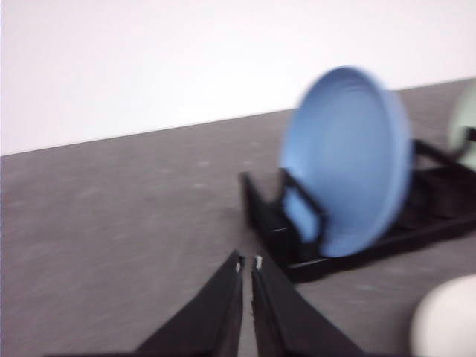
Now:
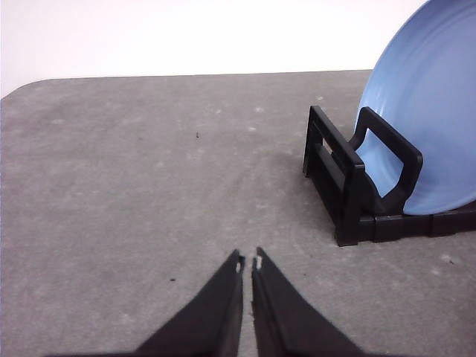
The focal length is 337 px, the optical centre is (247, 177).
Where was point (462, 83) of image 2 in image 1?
[352, 147]
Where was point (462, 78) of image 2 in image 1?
[352, 142]
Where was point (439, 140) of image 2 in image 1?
[343, 191]
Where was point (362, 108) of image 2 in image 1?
[281, 169]
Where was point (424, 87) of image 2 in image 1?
[328, 147]
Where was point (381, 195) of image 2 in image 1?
[305, 244]
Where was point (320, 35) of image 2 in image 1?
[251, 85]
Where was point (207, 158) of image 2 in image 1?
[162, 222]
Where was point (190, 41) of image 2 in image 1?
[133, 104]
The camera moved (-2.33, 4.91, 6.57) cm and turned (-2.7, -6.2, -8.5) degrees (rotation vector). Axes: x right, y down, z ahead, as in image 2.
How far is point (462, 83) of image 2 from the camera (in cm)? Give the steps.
Match in image 1: (352, 147)
Lens distortion: small
Without the rotation = (352, 147) rotated by (2.7, 6.2, 8.5) degrees = (399, 149)
Shift in y = 149 - 83 = 66 px
Pixels from centre = 149 - 177 = -28 px
Depth = (focal length * move down - pixels from centre * move ahead) / shift = (337 * 4.91 - (-28) * 6.57) / 66 = (1654.67 - (-183.96)) / 66 = 1838.63 / 66 = 27.9 cm
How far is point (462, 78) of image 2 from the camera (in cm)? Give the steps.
Match in image 1: (352, 142)
Lens distortion: small
Without the rotation = (352, 142) rotated by (2.7, 6.2, 8.5) degrees = (400, 144)
Shift in y = 144 - 78 = 66 px
Pixels from centre = 144 - 177 = -33 px
Depth = (focal length * move down - pixels from centre * move ahead) / shift = (337 * 4.91 - (-33) * 6.57) / 66 = (1654.67 - (-216.81)) / 66 = 1871.48 / 66 = 28.4 cm
